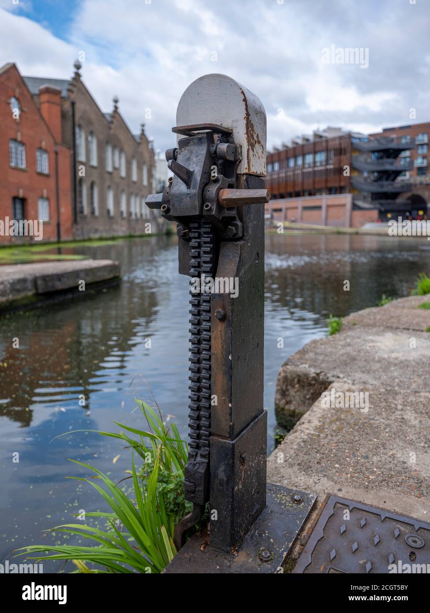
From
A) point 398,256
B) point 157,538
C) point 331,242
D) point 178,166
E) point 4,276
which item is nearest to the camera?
point 178,166

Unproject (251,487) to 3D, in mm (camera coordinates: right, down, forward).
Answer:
(177, 886, 2307)

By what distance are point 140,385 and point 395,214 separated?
6669 cm

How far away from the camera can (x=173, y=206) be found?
81.4 inches

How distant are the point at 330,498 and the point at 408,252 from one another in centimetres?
2686

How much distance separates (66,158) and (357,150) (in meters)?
43.0

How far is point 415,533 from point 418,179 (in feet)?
237

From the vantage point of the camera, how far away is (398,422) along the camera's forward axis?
352 cm

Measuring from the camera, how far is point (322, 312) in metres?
10.8

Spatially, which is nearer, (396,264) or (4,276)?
(4,276)

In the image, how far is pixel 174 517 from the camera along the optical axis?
2518 mm

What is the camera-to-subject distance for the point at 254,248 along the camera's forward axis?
2250mm

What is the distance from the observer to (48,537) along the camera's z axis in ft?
10.8

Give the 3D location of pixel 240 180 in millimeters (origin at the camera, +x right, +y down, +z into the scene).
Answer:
(112, -563, 2098)

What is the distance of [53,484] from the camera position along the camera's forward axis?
3938 millimetres

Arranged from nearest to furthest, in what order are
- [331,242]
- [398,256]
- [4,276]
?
1. [4,276]
2. [398,256]
3. [331,242]

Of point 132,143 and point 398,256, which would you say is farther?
point 132,143

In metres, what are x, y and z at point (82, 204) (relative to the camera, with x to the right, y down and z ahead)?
(-11.89, -9.11, 42.22)

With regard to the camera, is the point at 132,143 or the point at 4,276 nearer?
the point at 4,276

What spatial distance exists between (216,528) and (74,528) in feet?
5.94

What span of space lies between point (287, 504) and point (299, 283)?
12.9m

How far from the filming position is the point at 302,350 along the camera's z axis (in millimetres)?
5430

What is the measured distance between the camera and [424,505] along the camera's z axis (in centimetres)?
253
